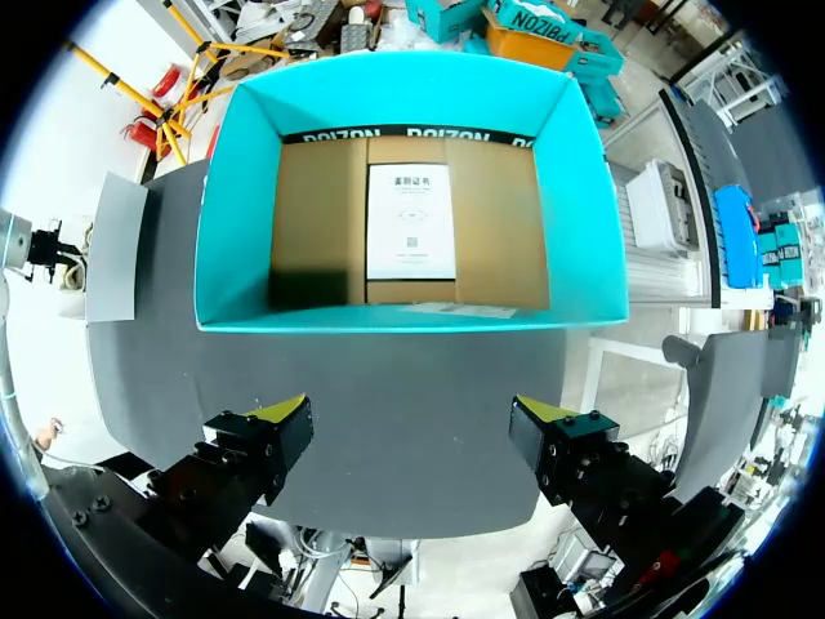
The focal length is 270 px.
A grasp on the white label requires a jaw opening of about 0.11 m.
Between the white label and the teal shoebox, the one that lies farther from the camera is the white label.
